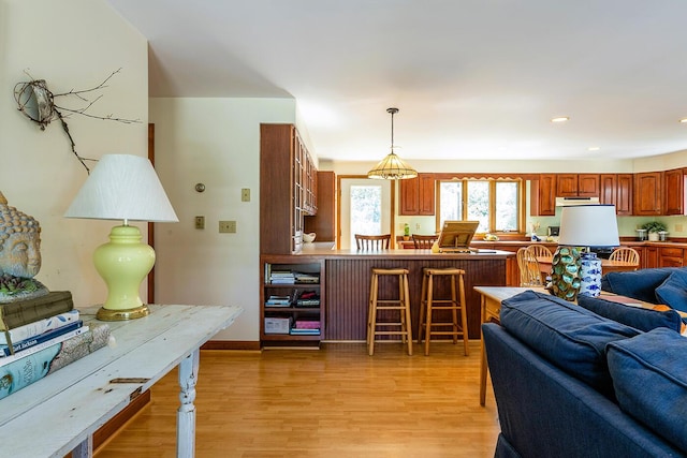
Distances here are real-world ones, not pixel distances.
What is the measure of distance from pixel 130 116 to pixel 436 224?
5.25 m

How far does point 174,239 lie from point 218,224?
42 centimetres

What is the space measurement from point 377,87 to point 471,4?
3.94ft

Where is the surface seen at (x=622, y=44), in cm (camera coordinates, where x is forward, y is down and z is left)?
(227, -115, -174)

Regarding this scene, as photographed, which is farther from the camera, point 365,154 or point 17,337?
point 365,154

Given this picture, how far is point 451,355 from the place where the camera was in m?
3.17

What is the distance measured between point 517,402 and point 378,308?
202 cm

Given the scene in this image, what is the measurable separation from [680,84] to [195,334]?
3.92 m

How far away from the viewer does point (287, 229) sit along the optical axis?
3301mm

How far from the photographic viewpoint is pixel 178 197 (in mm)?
3293

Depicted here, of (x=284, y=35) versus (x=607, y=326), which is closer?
(x=607, y=326)

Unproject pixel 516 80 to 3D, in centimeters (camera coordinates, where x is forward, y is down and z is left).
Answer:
(287, -117, -136)

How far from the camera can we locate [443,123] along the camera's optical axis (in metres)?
4.11

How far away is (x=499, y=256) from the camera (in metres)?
3.52

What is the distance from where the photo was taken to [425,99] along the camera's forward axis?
10.8 feet

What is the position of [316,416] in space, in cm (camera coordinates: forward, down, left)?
(213, 110, 16)

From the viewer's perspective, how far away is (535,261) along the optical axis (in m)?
4.26

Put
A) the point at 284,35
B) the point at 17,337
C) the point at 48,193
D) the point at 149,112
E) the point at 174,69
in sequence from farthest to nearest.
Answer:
the point at 149,112 > the point at 174,69 > the point at 284,35 > the point at 48,193 > the point at 17,337

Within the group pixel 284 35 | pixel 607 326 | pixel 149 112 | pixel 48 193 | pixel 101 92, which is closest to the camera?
pixel 607 326

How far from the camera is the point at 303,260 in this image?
3.33 meters

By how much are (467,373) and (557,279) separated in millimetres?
1240

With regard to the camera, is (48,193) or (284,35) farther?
(284,35)

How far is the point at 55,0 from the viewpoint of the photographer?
1555 mm
